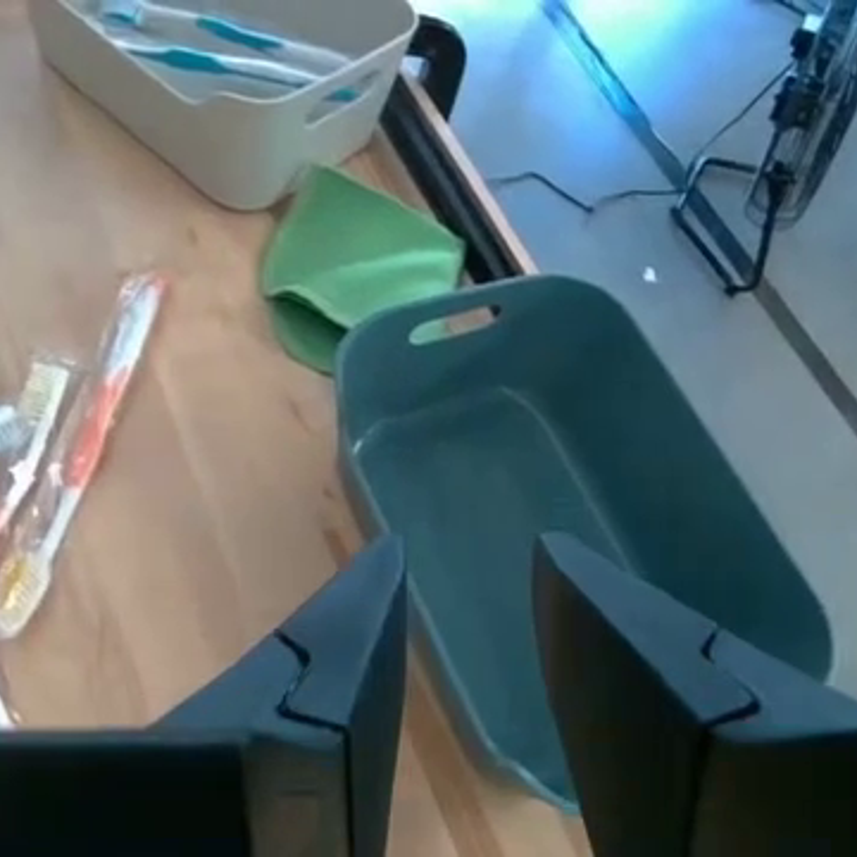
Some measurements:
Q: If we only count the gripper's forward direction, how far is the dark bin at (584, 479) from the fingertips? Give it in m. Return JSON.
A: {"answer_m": 0.257}
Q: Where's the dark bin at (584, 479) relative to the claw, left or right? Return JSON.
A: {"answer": "right"}
